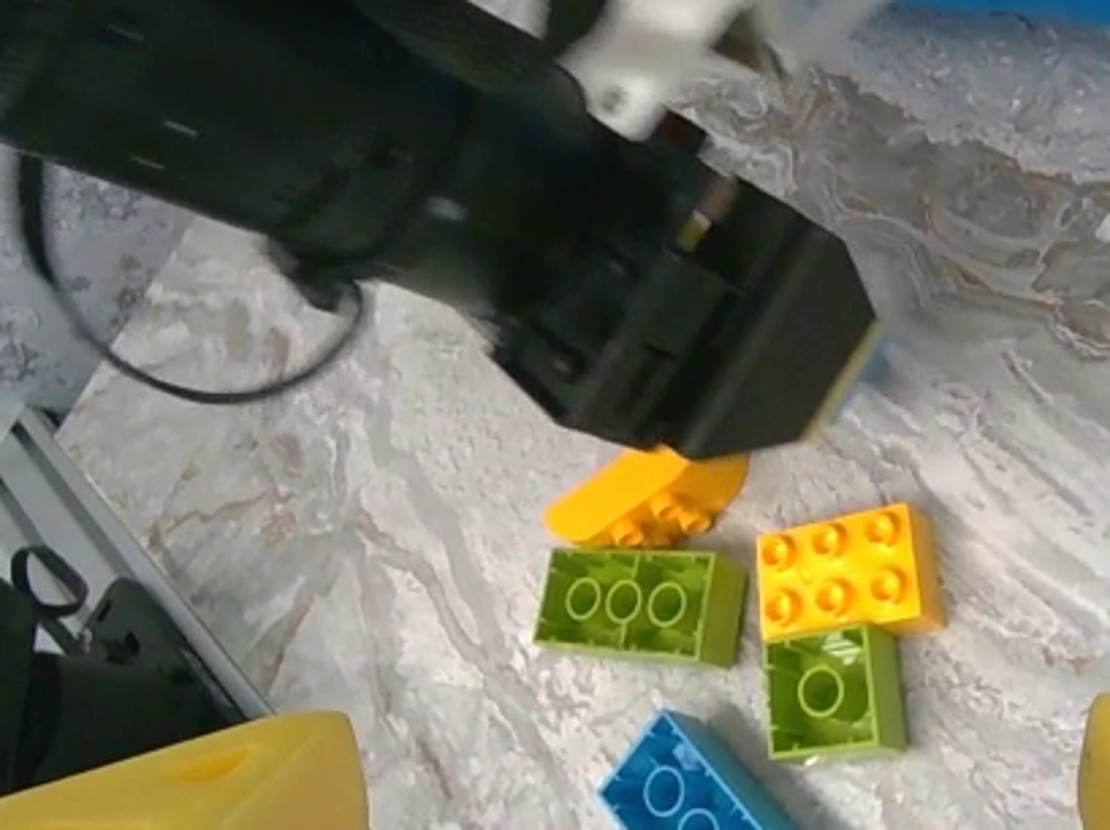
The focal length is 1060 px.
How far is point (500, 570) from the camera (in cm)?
38.6
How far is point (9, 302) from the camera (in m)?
0.626
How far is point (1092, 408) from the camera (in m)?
0.294
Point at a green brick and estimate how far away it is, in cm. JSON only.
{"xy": [666, 606], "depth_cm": 32.2}
